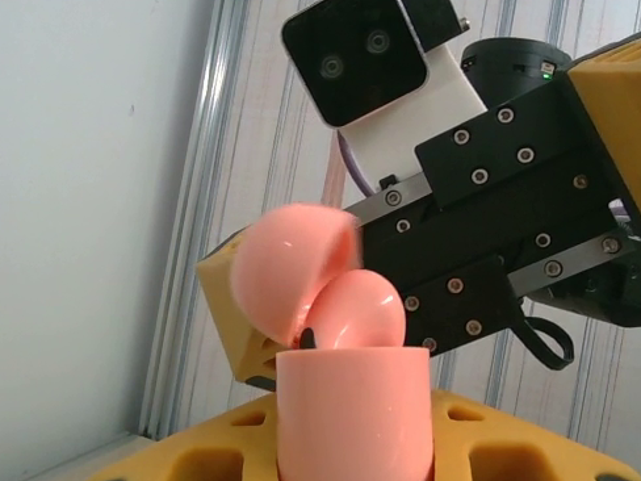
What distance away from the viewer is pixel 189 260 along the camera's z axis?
0.921m

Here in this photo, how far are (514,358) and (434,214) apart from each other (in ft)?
2.013

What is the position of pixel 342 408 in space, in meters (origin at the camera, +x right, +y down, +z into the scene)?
(0.003, 0.020, 0.061)

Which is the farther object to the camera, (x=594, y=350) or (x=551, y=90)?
(x=594, y=350)

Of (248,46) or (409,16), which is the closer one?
(409,16)

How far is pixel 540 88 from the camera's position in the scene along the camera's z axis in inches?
6.43

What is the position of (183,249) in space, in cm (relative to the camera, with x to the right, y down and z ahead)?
(-23.9, 1.5, 91.2)

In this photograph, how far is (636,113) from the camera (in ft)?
0.366

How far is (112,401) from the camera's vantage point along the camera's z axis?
36.32 inches

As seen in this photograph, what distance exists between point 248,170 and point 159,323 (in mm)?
311

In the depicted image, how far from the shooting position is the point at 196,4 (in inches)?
35.98

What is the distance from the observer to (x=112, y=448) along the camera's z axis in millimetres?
820

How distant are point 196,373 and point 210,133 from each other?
0.422m

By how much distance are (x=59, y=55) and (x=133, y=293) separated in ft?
1.334

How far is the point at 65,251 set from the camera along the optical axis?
769 mm

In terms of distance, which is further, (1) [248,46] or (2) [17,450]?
(1) [248,46]

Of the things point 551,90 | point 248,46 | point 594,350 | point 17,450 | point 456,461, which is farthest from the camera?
point 248,46

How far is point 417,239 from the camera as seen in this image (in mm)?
178

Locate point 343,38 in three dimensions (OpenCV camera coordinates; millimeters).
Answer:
(8, -70, 175)

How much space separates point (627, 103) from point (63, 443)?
0.942 meters

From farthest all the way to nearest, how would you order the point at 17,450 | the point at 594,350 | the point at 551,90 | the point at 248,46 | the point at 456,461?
the point at 248,46
the point at 17,450
the point at 594,350
the point at 551,90
the point at 456,461

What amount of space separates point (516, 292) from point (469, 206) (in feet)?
0.110

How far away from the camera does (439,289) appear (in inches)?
6.81
